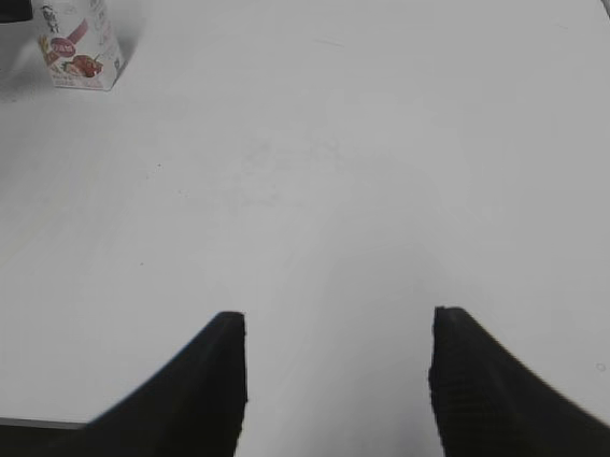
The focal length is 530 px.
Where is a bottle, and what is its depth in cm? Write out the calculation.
Pixel: (79, 48)
Opposite edges: (39, 45), (119, 45)
Apparent span = 119 - 39 = 80 px
Real span: about 6.8 cm
Depth = focal length * real span / apparent span = 530 * 6.8 / 80 = 45.0 cm
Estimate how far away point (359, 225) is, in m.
0.418
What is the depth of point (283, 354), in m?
0.353
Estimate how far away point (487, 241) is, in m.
0.416
